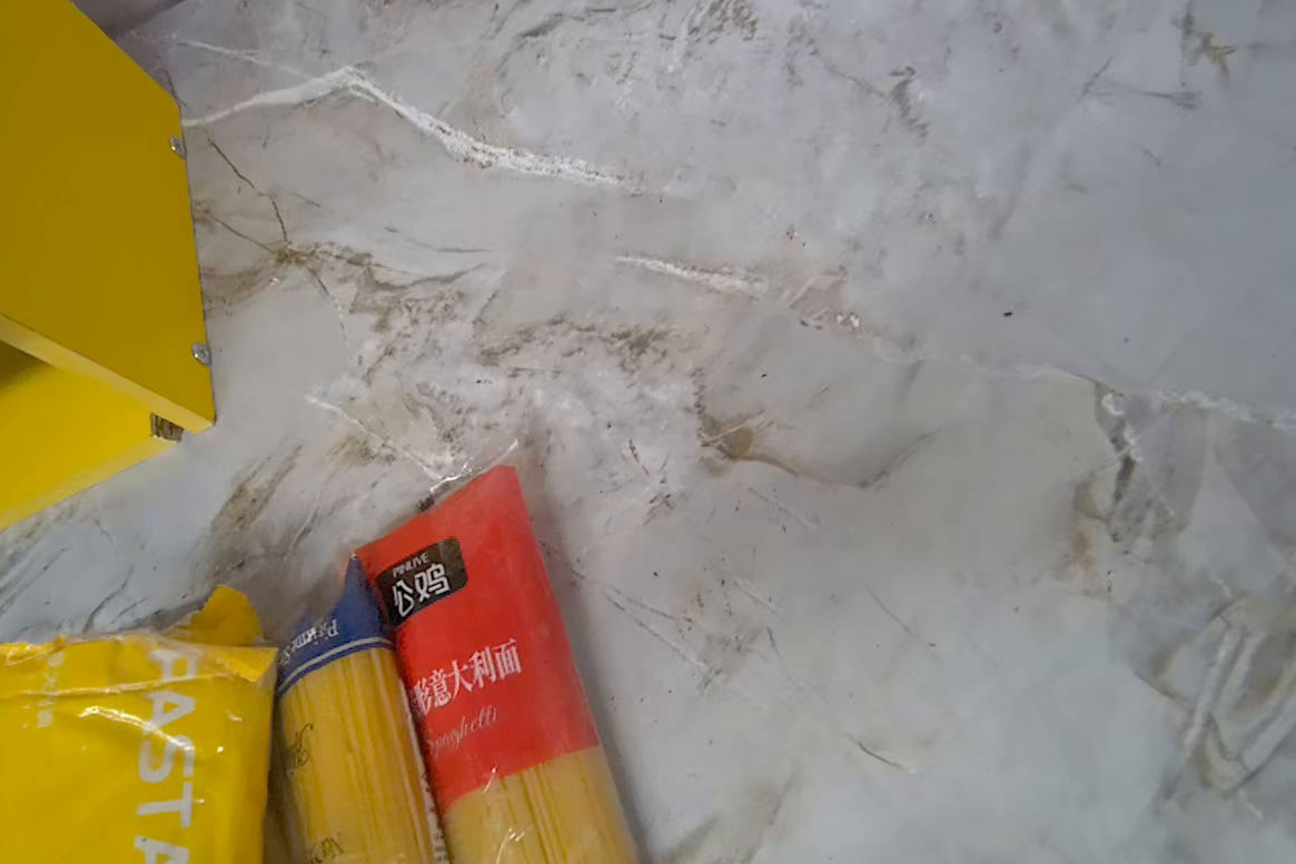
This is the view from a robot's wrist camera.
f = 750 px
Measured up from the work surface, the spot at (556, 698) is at 1.1 inches.
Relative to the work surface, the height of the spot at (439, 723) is 1.3 inches.
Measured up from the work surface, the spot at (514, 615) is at 1.2 inches.
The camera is 10.8 inches above the work surface.
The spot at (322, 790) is 1.8 inches above the work surface.
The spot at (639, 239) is 0.0 inches above the work surface.
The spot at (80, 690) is 3.3 inches above the work surface.
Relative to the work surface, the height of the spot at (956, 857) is 0.0 inches.
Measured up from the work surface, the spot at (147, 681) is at 3.0 inches.
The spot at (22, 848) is 3.4 inches above the work surface.
